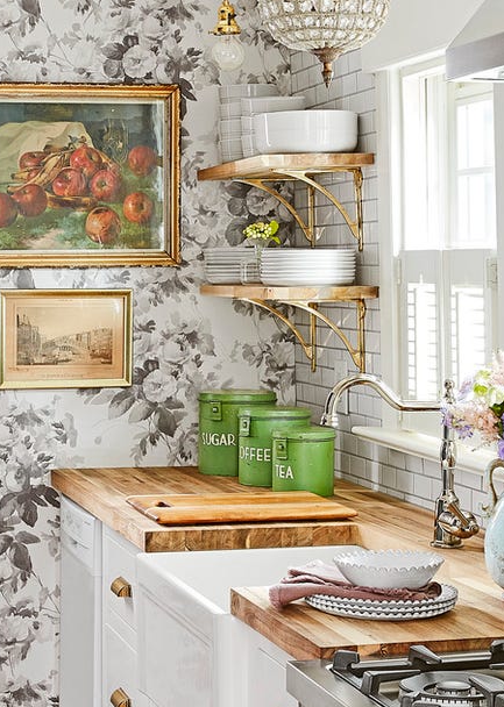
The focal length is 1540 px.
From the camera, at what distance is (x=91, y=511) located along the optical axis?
3859 millimetres

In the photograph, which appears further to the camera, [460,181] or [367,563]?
[460,181]

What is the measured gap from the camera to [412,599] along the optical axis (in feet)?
8.17

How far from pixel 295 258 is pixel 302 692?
6.31 ft

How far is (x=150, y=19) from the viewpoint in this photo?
4.53 m

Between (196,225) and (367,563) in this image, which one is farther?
(196,225)

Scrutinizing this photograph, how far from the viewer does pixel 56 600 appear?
448cm

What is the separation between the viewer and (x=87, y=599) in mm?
4020

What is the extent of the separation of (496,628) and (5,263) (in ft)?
7.84

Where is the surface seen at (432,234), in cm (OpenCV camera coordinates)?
(44, -29, 380)

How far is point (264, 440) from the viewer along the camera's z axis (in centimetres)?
403

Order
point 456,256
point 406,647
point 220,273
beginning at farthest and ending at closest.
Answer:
1. point 220,273
2. point 456,256
3. point 406,647

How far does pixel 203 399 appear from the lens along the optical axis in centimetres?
434

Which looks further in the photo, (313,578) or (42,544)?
(42,544)

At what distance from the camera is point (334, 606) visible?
2.47 meters

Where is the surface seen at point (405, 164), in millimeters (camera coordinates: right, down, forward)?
(383, -470, 3869)

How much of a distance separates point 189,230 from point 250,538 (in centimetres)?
142

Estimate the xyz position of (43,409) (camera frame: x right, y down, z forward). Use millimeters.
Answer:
(-607, 165, 4471)

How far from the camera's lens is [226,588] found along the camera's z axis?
3286 millimetres

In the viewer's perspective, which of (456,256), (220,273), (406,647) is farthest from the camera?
(220,273)

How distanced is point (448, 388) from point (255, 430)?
3.23ft

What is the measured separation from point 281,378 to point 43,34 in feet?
4.03

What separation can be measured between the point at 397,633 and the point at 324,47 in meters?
1.25
